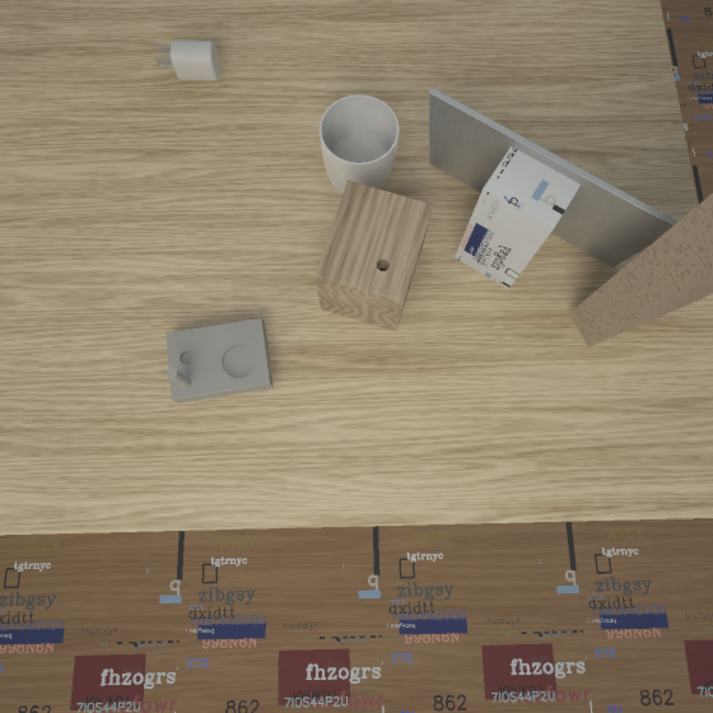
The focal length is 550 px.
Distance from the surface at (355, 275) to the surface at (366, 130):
16.8 centimetres
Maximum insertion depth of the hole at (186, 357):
0.4 centimetres
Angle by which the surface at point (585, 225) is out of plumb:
14°
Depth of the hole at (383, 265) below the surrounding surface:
1.6 centimetres
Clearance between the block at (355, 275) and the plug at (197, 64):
18.6 centimetres
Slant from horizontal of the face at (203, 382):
0°
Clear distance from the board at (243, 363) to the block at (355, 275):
4.7 centimetres
